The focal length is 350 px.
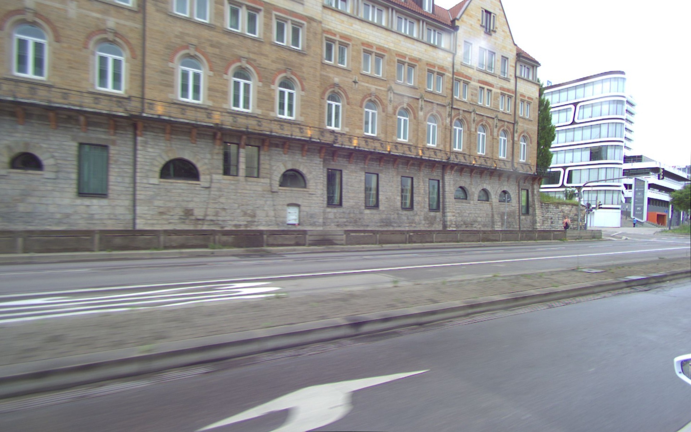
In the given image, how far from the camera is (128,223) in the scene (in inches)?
663

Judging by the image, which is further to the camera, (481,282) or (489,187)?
(489,187)

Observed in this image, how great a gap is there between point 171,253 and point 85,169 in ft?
21.5

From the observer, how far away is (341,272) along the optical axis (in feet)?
32.1

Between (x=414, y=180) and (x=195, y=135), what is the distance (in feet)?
49.6

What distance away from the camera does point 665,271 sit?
10.1 meters

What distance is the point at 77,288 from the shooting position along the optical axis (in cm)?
721

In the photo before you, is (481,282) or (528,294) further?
(481,282)

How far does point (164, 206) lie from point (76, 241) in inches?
183

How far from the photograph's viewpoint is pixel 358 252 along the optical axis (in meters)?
15.6

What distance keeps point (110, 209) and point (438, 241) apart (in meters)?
17.4

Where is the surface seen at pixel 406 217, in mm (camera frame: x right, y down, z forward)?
(4250, -85, 25738)

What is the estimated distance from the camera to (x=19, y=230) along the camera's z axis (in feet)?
39.6

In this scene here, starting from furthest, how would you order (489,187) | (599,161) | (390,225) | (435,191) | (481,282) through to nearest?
(599,161) > (489,187) > (435,191) > (390,225) > (481,282)

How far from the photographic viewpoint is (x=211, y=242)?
49.6 feet

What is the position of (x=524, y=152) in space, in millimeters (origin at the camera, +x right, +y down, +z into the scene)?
(16708, -5981, 33479)

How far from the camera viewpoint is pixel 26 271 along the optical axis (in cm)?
913

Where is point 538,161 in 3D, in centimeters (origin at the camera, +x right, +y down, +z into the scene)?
(2164, -622, 4029)

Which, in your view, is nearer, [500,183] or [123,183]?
[123,183]

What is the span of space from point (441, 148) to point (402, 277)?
20712mm

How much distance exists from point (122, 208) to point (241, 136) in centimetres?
658

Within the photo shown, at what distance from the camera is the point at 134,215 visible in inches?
653

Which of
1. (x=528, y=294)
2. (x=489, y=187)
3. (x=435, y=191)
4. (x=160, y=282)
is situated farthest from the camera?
(x=489, y=187)
